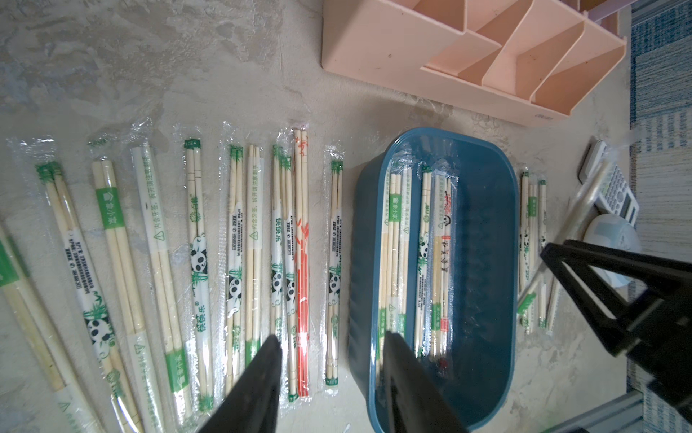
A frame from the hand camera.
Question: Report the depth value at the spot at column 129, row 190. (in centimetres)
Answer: Roughly 17.9 centimetres.

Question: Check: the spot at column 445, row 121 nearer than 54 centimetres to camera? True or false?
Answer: True.

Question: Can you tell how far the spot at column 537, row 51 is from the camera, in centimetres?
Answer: Roughly 26.5 centimetres.

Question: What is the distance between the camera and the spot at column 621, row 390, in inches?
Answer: Roughly 17.2 inches.

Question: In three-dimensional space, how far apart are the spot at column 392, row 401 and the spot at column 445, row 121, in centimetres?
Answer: Roughly 28.2 centimetres.

